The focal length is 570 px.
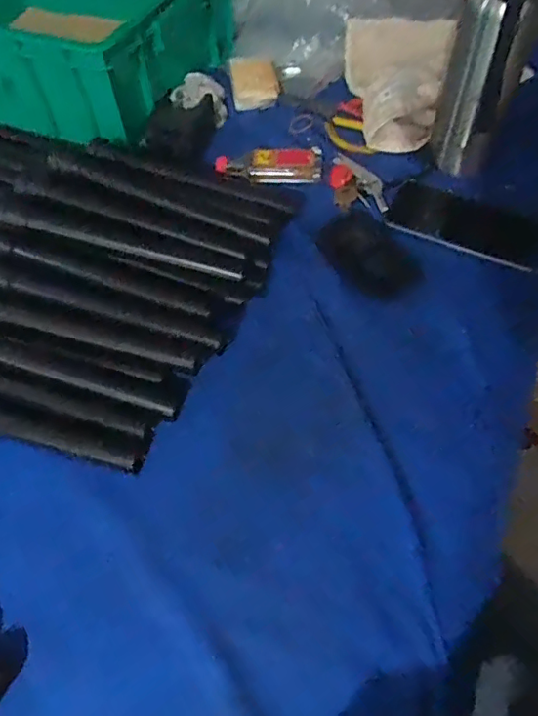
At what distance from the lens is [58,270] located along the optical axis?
1.820 ft

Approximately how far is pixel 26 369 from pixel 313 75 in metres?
0.573

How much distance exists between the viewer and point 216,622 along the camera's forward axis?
0.416 m

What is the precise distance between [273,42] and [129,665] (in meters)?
0.803

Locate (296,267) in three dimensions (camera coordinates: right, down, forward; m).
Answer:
(0.028, -0.093, 0.584)

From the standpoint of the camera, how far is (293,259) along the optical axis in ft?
1.924

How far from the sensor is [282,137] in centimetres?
71.1

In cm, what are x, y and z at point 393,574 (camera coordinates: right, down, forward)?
(9.0, 15.7, 42.8)

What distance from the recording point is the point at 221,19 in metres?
0.777

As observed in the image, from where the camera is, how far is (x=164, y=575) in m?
0.436

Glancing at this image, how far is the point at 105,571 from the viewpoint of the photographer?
435 millimetres

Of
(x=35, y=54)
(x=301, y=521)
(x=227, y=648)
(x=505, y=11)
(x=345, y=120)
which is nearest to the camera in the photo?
(x=227, y=648)

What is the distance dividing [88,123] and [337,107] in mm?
318

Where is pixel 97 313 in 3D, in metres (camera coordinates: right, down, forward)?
(-0.164, -0.043, 0.538)

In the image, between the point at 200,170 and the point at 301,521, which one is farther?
the point at 200,170

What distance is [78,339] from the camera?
0.522 m

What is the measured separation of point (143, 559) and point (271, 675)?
124mm

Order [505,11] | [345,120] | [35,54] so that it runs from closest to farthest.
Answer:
[505,11]
[35,54]
[345,120]

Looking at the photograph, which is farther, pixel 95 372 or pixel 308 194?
pixel 308 194

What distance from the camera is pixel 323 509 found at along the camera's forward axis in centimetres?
46.2

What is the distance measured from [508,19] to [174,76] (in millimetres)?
408

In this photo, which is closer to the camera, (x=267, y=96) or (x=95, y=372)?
(x=95, y=372)

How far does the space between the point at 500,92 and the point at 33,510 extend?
1.952 ft
